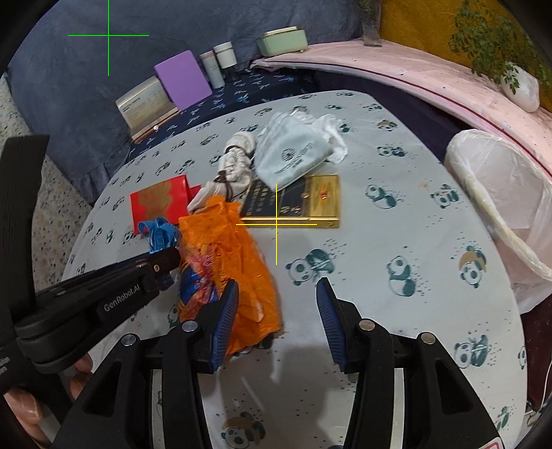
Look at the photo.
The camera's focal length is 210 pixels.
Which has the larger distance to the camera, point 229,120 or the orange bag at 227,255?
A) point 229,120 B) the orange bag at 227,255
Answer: A
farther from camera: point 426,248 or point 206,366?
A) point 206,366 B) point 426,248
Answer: B
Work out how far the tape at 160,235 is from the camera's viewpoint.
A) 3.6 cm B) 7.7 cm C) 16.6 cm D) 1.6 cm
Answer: C
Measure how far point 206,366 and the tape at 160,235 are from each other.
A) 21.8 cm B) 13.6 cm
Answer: B
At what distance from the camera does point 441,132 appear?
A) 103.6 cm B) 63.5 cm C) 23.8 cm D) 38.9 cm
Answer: D
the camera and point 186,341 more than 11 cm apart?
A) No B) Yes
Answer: A
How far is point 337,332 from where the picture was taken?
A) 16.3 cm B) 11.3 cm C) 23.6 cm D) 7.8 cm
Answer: D
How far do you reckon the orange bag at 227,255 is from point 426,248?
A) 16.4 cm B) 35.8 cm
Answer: A
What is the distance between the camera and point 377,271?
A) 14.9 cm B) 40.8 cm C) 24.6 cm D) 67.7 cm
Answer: A
